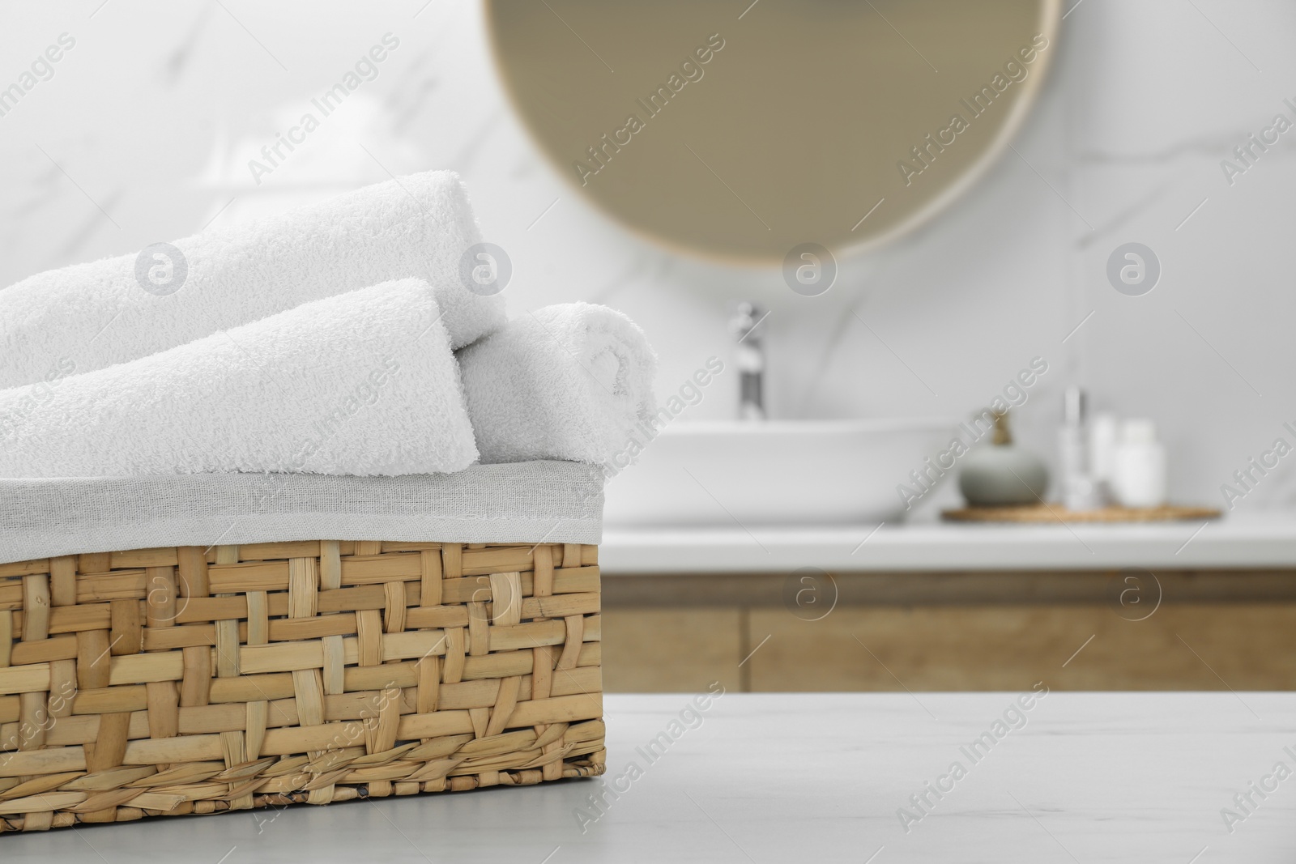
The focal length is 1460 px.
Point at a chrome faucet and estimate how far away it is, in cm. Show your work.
Pixel: (749, 362)
Endpoints: (745, 302), (752, 419)
Apparent span = √((752 - 745)² + (419 - 302)²) = 117 px
Actual span ≈ 14.9 cm
Distance from the camera = focal length · actual span / apparent span = 1460 · 14.9 / 117 = 185.9 cm
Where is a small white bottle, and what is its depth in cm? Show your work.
Pixel: (1075, 455)
Endpoints: (1071, 388), (1079, 512)
Apparent span = √((1079 - 1071)² + (512 - 388)²) = 124 px
Actual span ≈ 15.5 cm
Distance from the camera = focal length · actual span / apparent span = 1460 · 15.5 / 124 = 182.5 cm
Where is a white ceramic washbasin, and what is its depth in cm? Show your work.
Pixel: (773, 472)
Endpoints: (607, 490), (949, 440)
Apparent span = √((949 - 607)² + (490 - 440)²) = 346 px
Actual span ≈ 37.5 cm
Distance from the camera = focal length · actual span / apparent span = 1460 · 37.5 / 346 = 158.2 cm
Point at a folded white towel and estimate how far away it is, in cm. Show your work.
Pixel: (560, 386)
Endpoints: (470, 407), (656, 363)
Apparent span = √((656 - 470)² + (407 - 363)²) = 191 px
Actual span ≈ 12.0 cm
Distance from the camera = focal length · actual span / apparent span = 1460 · 12.0 / 191 = 91.7 cm
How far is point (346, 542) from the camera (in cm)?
86.9
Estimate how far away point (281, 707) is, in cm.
85.6
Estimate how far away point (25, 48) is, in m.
1.928
